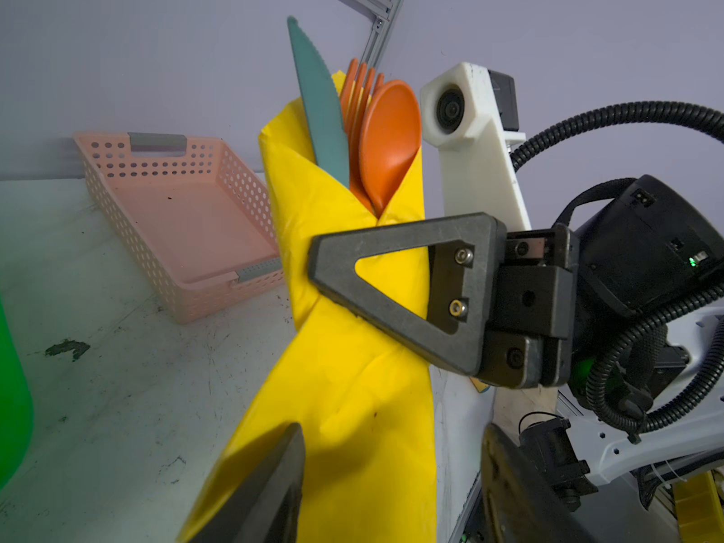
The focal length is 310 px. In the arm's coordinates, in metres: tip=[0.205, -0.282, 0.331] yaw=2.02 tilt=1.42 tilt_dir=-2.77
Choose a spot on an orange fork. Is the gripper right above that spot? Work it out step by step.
Orange fork: at (357, 90)
Where the gripper would land: (367, 471)
Gap right in the picture ≈ -0.048 m
Gap up in the picture ≈ 0.087 m
Picture right, in the arm's axes = (cos(yaw), sin(yaw)) = (cos(2.02), sin(2.02)) = (-0.434, 0.901)
Picture up, in the arm's axes = (-sin(yaw), cos(yaw)) = (-0.901, -0.434)
Move = gap right × picture right + gap up × picture up = -0.048 × (-0.434, 0.901) + 0.087 × (-0.901, -0.434) = (-0.058, -0.081) m
New position = tip + move = (0.205, -0.282) + (-0.058, -0.081) = (0.147, -0.363) m
Length of the move = √((-0.058)² + (-0.081)²) = 0.100 m
Lined up (within 0.02 m)? 0.100 ≥ 0.02, so no
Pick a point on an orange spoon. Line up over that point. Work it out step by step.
Orange spoon: at (388, 135)
Where the gripper would land: (367, 471)
Gap right in the picture ≈ -0.031 m (measured parallel to the ground, though from here the point appears right of the landing spot)
Gap up in the picture ≈ 0.084 m
Picture right, in the arm's axes = (cos(yaw), sin(yaw)) = (cos(2.02), sin(2.02)) = (-0.434, 0.901)
Picture up, in the arm's axes = (-sin(yaw), cos(yaw)) = (-0.901, -0.434)
Move = gap right × picture right + gap up × picture up = -0.031 × (-0.434, 0.901) + 0.084 × (-0.901, -0.434) = (-0.062, -0.064) m
New position = tip + move = (0.205, -0.282) + (-0.062, -0.064) = (0.143, -0.346) m
Length of the move = √((-0.062)² + (-0.064)²) = 0.089 m
Lined up already (within 0.02 m)? 0.089 ≥ 0.02, so no
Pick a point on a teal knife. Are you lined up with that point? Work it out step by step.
Teal knife: at (321, 104)
Where the gripper would land: (367, 471)
Gap right in the picture ≈ -0.057 m
Gap up in the picture ≈ 0.074 m
Picture right, in the arm's axes = (cos(yaw), sin(yaw)) = (cos(2.02), sin(2.02)) = (-0.434, 0.901)
Picture up, in the arm's axes = (-sin(yaw), cos(yaw)) = (-0.901, -0.434)
Move = gap right × picture right + gap up × picture up = -0.057 × (-0.434, 0.901) + 0.074 × (-0.901, -0.434) = (-0.042, -0.083) m
New position = tip + move = (0.205, -0.282) + (-0.042, -0.083) = (0.163, -0.365) m
Length of the move = √((-0.042)² + (-0.083)²) = 0.093 m
Lined up (within 0.02 m)? 0.093 ≥ 0.02, so no
